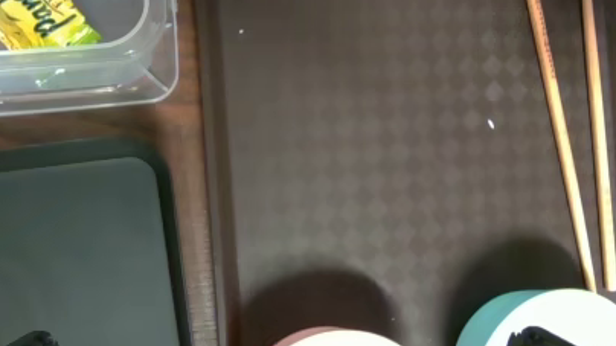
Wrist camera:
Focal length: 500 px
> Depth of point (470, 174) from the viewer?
Maybe 336 mm.
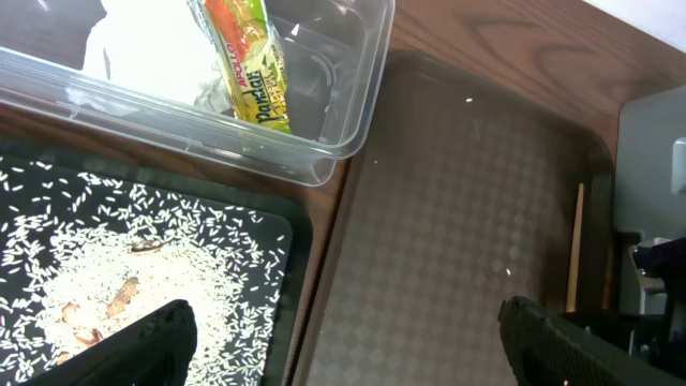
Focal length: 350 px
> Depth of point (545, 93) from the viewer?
Maybe 401 mm.
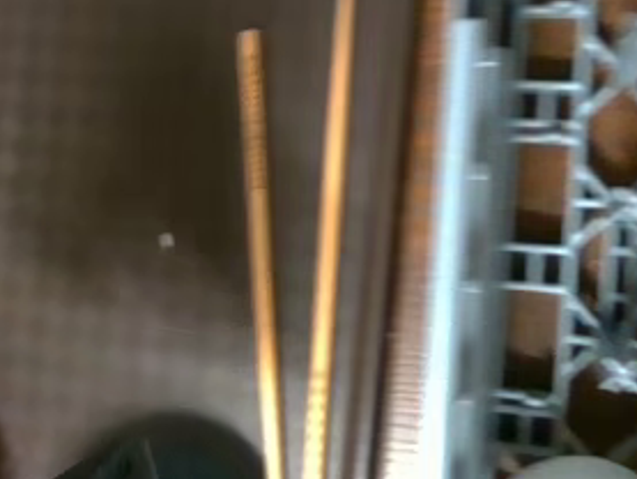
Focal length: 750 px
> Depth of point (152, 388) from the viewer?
Maybe 369 mm.
